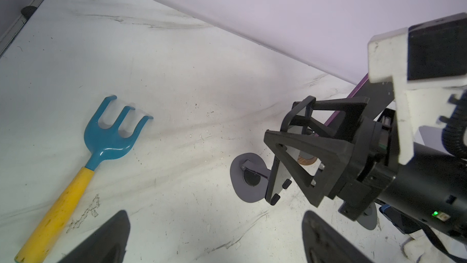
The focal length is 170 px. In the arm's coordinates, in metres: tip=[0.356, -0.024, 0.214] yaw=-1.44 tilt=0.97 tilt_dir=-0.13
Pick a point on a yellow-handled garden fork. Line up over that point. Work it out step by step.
Yellow-handled garden fork: pixel (109, 141)
Spot straight below the gripper: (173, 215)
Offset right in the picture ~ -0.103 m
Offset up in the picture ~ 0.089 m
Picture right, in the arm's axes = (cos(yaw), sin(yaw)) = (cos(-1.44), sin(-1.44)) = (0.130, -0.991)
Picture up, in the arm's axes = (-sin(yaw), cos(yaw)) = (0.991, 0.130)
Move = offset right * picture right + offset up * picture up = -0.103 * (0.130, -0.991) + 0.089 * (0.991, 0.130) = (0.075, 0.114) m
Goal = tip + move = (0.356, -0.024) + (0.075, 0.114) = (0.431, 0.090) m
Distance to move = sqrt(0.075**2 + 0.114**2) = 0.136 m
Lined up before the move (within 0.02 m)? 0.136 >= 0.02, so no
